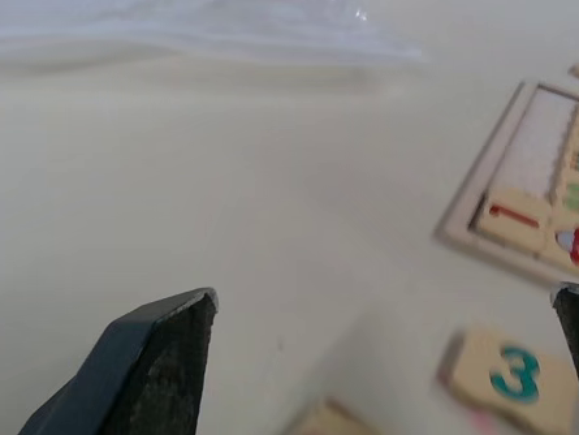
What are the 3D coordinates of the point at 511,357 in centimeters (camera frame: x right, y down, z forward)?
(6.9, 4.3, 15.1)

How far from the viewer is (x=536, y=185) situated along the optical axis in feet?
0.754

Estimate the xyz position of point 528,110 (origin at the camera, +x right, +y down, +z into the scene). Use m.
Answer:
(0.143, -0.065, 0.298)

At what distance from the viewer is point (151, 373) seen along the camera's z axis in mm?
71

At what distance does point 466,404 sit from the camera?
0.139 m

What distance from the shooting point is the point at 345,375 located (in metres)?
0.145

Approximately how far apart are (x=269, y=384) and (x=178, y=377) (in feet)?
0.208

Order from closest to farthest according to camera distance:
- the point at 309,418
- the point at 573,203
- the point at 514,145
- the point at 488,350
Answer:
the point at 309,418, the point at 488,350, the point at 573,203, the point at 514,145

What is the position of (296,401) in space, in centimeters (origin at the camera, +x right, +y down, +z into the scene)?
(0.2, 5.0, 13.7)

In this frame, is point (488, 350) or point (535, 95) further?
point (535, 95)

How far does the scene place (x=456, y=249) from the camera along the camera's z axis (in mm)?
194

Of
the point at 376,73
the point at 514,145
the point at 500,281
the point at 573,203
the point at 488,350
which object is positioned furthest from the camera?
the point at 376,73

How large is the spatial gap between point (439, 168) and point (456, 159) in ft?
0.047

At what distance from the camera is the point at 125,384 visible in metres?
0.064

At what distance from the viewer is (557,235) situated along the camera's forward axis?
0.199m

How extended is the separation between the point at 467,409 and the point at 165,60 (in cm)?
21.9

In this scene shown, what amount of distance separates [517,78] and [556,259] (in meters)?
0.190

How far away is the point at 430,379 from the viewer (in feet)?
0.478

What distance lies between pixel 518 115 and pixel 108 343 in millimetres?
282

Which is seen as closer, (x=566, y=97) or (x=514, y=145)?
(x=514, y=145)

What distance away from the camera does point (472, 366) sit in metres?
0.148

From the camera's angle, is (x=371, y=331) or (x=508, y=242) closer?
(x=371, y=331)

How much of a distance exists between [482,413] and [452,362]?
0.060 ft
